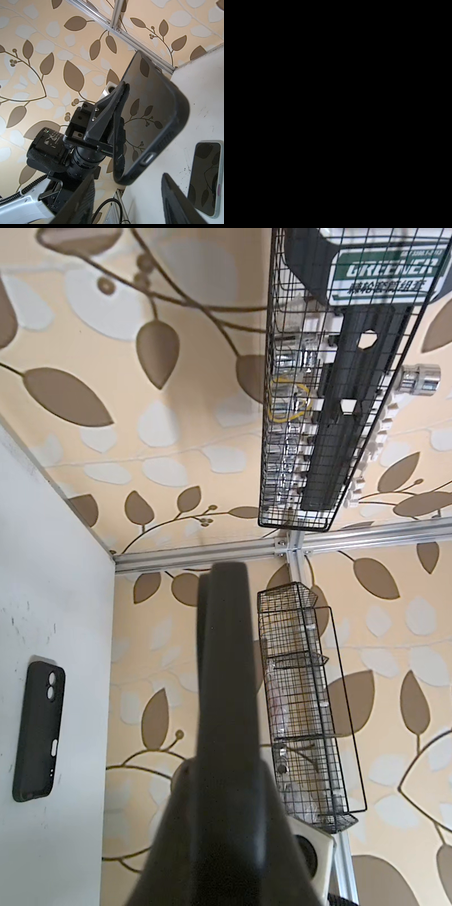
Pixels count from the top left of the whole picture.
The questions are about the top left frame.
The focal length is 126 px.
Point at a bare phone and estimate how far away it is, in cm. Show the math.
Location: (206, 178)
Edges: (190, 177), (221, 180)
Apparent size = √((221 − 190)² + (180 − 177)²) = 31 px
Physical size ≈ 7.1 cm
Depth = focal length × physical size / apparent size = 126 × 7.1 / 31 = 28.9 cm
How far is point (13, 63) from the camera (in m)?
0.59
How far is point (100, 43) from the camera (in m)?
0.70
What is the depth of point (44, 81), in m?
0.62
